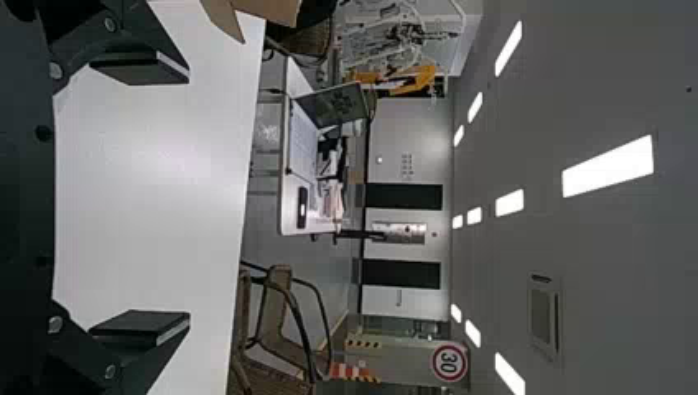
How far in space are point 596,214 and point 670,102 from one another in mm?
1048

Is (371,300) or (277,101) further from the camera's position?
(371,300)

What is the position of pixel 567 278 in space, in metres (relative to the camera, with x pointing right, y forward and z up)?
(2.045, 3.417, -0.801)

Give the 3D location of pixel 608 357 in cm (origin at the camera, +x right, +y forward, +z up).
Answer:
(194.0, 271.1, -124.2)

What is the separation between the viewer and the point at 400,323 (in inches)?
408.71

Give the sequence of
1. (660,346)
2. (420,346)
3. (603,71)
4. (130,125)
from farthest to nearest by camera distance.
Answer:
(420,346) → (603,71) → (660,346) → (130,125)

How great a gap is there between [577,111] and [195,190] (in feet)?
12.483

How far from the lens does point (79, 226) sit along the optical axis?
0.318m

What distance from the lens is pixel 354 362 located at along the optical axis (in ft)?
25.464

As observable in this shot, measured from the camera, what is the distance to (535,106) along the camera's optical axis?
174.71 inches

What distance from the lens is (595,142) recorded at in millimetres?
3045

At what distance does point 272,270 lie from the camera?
180.0cm

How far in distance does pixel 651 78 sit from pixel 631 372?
201.6cm

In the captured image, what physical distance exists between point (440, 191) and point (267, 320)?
8.676 metres

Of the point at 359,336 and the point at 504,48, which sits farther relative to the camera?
the point at 359,336

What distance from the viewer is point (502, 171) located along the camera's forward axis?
18.839ft

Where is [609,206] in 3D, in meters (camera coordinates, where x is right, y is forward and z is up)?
(1.997, 2.774, -0.084)

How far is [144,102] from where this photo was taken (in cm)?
38.8

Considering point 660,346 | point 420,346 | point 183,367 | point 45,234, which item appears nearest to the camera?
point 45,234

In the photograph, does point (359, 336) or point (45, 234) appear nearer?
point (45, 234)

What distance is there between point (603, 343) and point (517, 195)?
2458mm

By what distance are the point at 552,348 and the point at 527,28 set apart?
13.212 feet

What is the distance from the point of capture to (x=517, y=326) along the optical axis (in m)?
4.682
